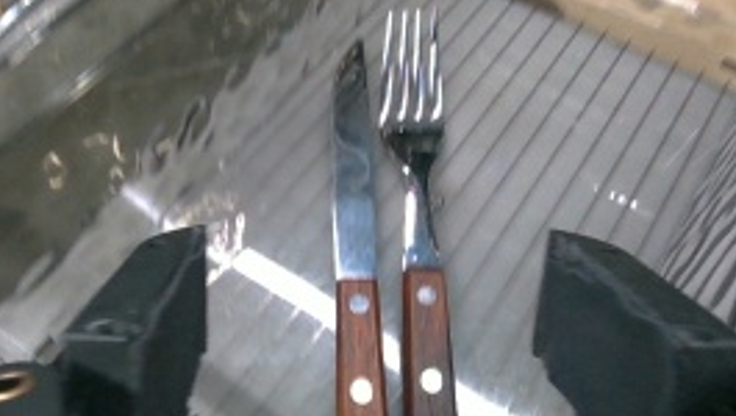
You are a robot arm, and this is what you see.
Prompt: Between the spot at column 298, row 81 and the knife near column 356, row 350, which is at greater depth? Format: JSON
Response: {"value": "spot at column 298, row 81"}

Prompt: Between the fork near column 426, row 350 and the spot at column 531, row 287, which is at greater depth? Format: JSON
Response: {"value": "spot at column 531, row 287"}

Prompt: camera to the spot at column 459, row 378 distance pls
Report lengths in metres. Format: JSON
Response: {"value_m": 0.186}

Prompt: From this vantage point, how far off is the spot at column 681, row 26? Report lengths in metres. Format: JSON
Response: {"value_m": 0.252}

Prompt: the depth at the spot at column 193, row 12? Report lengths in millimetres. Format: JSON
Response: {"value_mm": 190}

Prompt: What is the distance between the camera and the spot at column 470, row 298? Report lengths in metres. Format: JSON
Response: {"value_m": 0.200}

